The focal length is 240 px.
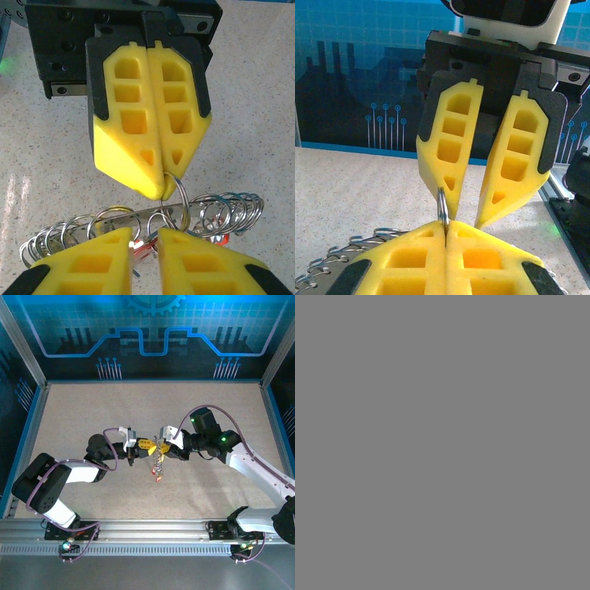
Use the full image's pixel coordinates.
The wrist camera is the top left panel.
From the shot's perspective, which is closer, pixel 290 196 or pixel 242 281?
pixel 242 281

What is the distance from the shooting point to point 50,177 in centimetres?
31.6

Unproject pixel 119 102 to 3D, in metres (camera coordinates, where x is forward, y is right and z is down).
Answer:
(0.096, -0.011, -0.018)

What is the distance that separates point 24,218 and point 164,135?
26.2cm

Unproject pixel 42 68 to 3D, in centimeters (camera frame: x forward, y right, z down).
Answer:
(12.8, -5.6, -4.3)

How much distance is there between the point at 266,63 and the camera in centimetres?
49.4

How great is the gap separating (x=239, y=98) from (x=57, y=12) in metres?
0.39

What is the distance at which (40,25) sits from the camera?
0.11 metres

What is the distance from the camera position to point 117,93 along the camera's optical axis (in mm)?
99

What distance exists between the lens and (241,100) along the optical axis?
0.43 metres

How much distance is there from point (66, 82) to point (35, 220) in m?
0.21

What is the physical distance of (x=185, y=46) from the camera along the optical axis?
0.365 ft

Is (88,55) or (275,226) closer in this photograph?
(88,55)

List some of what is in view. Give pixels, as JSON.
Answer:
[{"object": "keyring", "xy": [129, 215]}, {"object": "thin silver wire ring", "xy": [182, 194]}]

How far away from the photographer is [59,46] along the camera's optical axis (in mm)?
119

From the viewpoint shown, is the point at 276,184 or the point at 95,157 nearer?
the point at 95,157

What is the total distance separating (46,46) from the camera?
118 mm

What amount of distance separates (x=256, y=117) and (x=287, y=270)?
0.776ft
